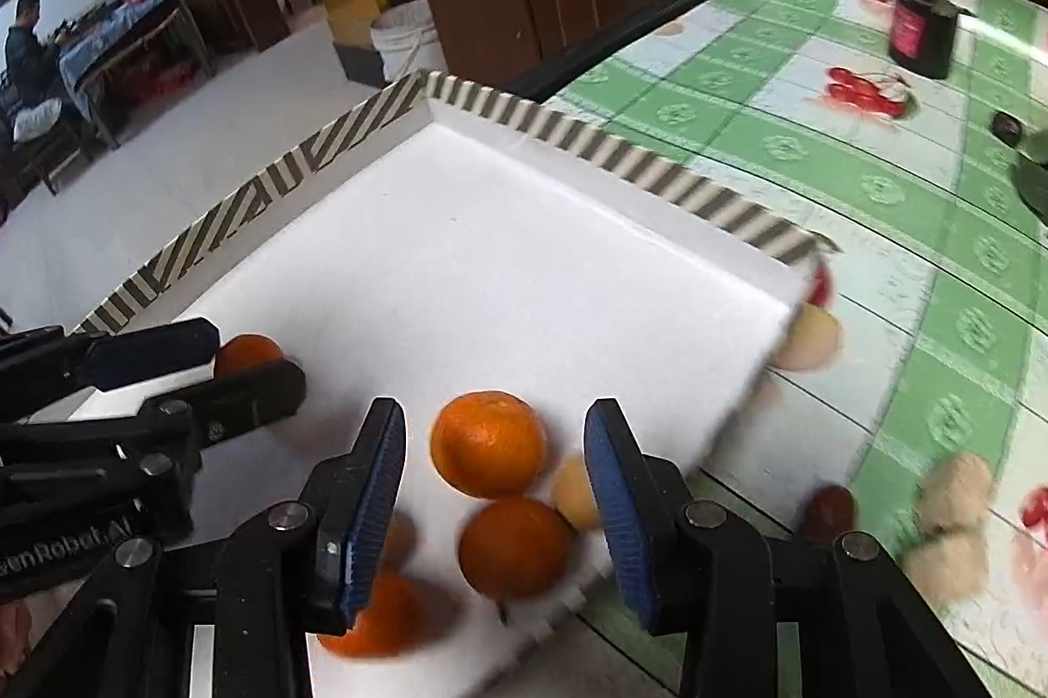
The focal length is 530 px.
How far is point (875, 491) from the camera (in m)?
0.13
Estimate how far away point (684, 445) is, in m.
0.16
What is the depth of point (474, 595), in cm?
14.0
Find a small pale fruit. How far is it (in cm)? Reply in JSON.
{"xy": [573, 492], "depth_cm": 13.9}
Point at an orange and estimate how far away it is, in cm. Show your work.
Position in the image: (489, 442)
Opposite edges: (429, 453), (548, 437)
Size in the image = √((548 - 429)² + (453 - 437)²) = 120 px
Actual size ≈ 3.6 cm
Depth = focal length × actual size / size in the image = 530 × 3.6 / 120 = 15.9 cm
